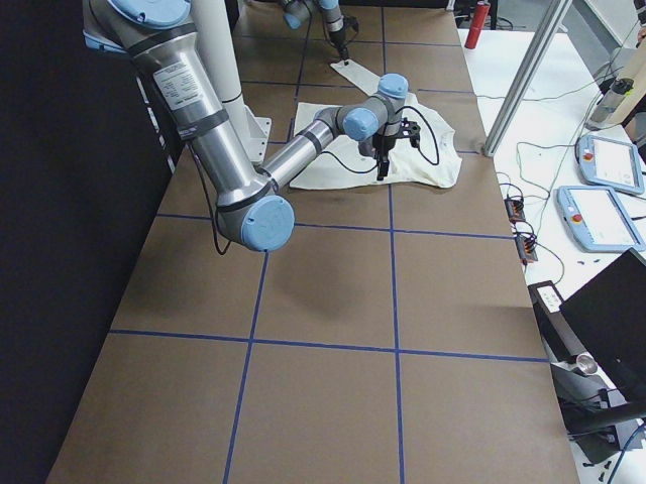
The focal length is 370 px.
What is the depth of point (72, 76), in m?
0.875
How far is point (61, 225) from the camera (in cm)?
88.2
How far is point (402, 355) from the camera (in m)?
1.000
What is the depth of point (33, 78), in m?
0.765
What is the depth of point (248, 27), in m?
2.022
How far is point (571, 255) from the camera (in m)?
1.305
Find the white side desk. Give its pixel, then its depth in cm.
(534, 148), 162.1 cm
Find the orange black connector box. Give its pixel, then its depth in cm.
(514, 207), 138.3 cm
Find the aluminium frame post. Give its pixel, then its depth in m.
(549, 24), 1.033 m
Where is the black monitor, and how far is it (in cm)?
(609, 313), 86.3 cm
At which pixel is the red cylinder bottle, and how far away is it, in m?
(479, 15), 1.948 m
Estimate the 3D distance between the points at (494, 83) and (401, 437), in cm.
175.5
